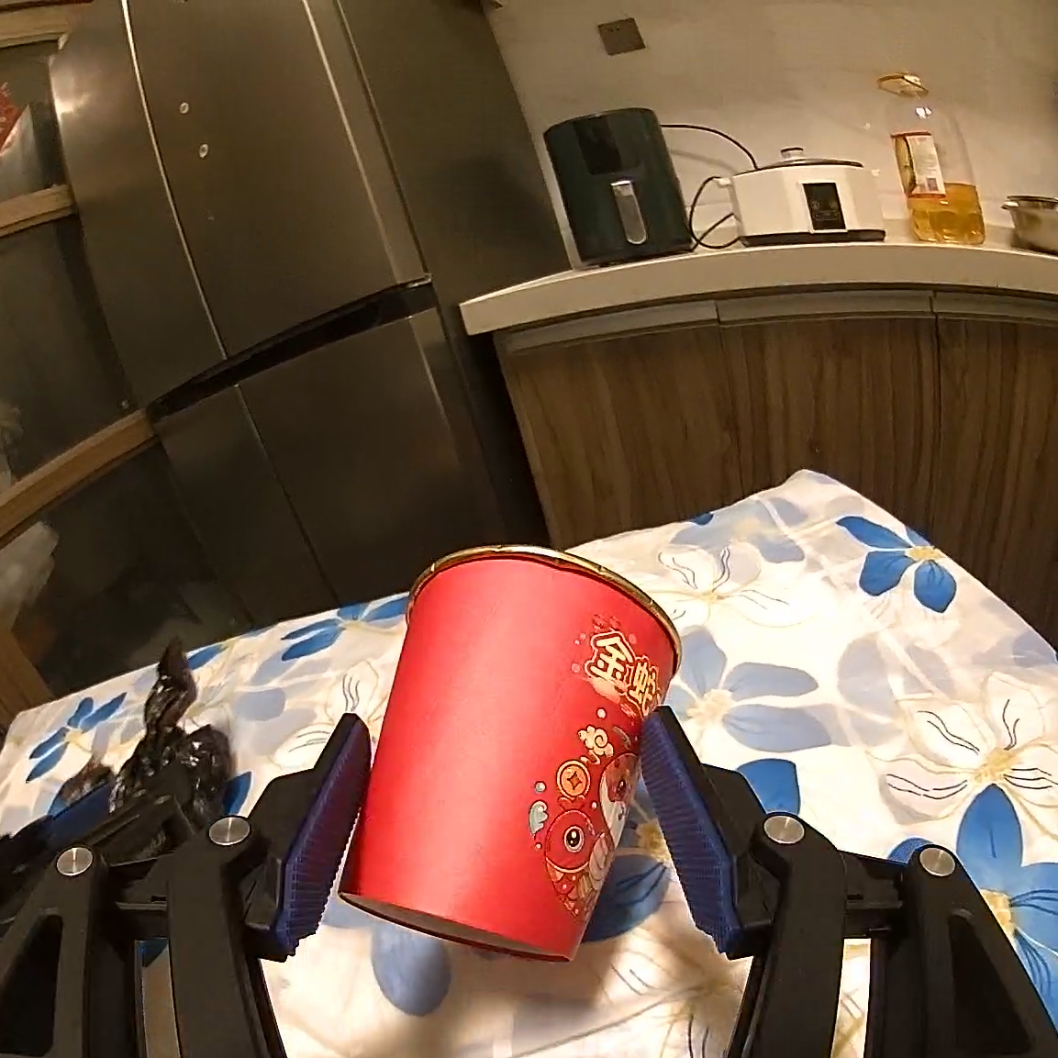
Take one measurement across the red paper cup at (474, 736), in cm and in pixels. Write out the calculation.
Real size ≈ 5.5 cm
Endpoints: (386, 707), (633, 789)
Size in pixels = √((633 − 386)² + (789 − 707)²) = 260 px
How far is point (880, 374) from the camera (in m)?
0.552
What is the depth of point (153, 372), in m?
0.860
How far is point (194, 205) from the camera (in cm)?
60.9
